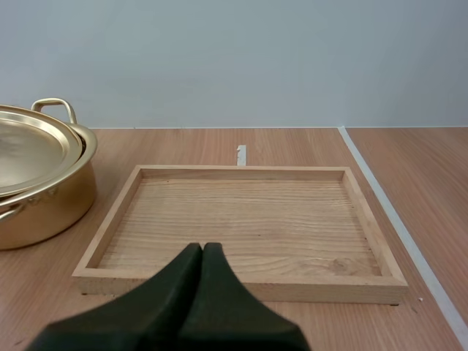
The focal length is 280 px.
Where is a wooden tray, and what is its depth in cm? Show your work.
Location: (297, 232)
Opposite edges: (99, 229), (383, 236)
Span in pixels = sqrt((383 - 99)**2 + (236 - 229)**2) = 284 px
Actual span ~ 26.0 cm
Distance = focal length * actual span / span in pixels = 280 * 26.0 / 284 = 25.6 cm
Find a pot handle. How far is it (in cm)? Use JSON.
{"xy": [39, 104], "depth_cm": 35.4}
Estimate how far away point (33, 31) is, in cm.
39.6
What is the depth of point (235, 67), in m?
0.417
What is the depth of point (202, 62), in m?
0.414
